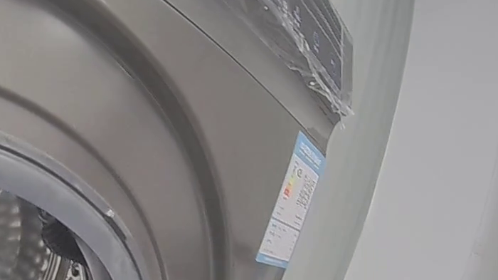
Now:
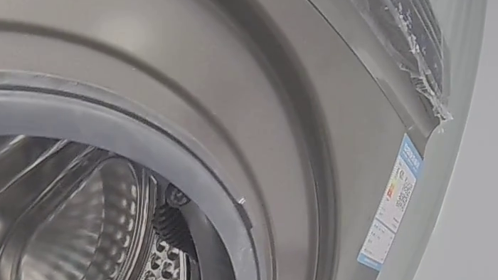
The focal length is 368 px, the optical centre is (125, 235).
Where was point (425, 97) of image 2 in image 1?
[320, 95]
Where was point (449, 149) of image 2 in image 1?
[375, 141]
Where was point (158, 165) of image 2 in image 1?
[10, 185]
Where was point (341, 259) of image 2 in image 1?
[236, 261]
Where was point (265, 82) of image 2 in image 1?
[131, 94]
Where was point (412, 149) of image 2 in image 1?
[311, 148]
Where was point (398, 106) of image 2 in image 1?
[289, 106]
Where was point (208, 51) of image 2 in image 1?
[65, 69]
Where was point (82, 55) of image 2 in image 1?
out of view
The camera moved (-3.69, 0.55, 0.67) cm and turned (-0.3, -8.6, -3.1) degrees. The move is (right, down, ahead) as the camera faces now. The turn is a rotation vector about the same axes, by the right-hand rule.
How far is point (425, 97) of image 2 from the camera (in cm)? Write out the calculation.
In image 1: (320, 95)
Lens distortion: too large to triangulate
Depth by eye ≈ 23.8 cm
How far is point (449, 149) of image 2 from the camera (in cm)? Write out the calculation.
In image 1: (375, 141)
Lens distortion: too large to triangulate
Depth by eye ≈ 162.4 cm
